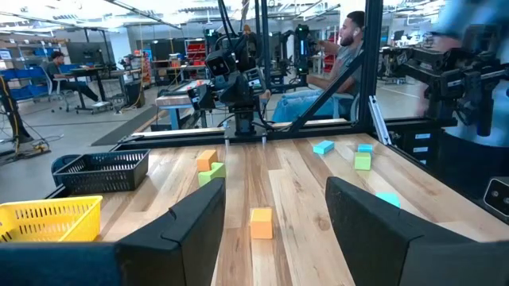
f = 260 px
Which way do you shift the gripper sideways to narrow the gap between it and the yellow-green block @ column 218, row 171?
a: left b: right
=> a
If the orange cube @ column 260, row 214 were slid to the yellow-green block @ column 218, row 171, which way would it move in the image, down or up?
a: up b: down
=> a
Is advancing the gripper 0.09 metres enough to take its fingertips past the orange cube @ column 260, row 214?
a: No b: Yes
=> a
